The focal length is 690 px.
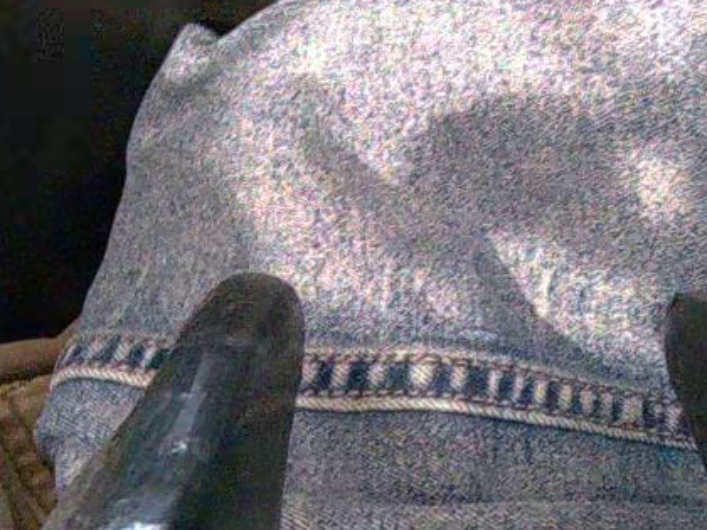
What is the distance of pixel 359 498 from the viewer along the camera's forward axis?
0.398ft

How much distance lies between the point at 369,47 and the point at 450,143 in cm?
2.8

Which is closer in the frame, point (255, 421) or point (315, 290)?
point (255, 421)

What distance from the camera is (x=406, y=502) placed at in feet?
0.39

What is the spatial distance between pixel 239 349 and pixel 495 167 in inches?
2.83

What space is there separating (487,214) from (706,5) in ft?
0.18

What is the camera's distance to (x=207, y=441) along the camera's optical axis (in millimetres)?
64

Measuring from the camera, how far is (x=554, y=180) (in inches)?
4.93

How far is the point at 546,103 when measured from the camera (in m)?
0.13

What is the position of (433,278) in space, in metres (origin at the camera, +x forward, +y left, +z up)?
(0.128, -0.015, -0.002)

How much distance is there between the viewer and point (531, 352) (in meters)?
0.12

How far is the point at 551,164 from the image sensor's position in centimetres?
12.6

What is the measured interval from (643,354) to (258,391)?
7.4 centimetres

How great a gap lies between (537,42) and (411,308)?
0.06 meters

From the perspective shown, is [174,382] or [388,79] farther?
[388,79]

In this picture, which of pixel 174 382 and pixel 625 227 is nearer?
pixel 174 382

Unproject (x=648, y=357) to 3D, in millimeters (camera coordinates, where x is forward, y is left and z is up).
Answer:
(117, -52, -16)

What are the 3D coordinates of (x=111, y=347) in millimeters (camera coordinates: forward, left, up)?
(147, 49, -17)

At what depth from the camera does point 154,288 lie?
0.15 m

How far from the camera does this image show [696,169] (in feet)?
0.38

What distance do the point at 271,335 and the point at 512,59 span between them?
77 millimetres
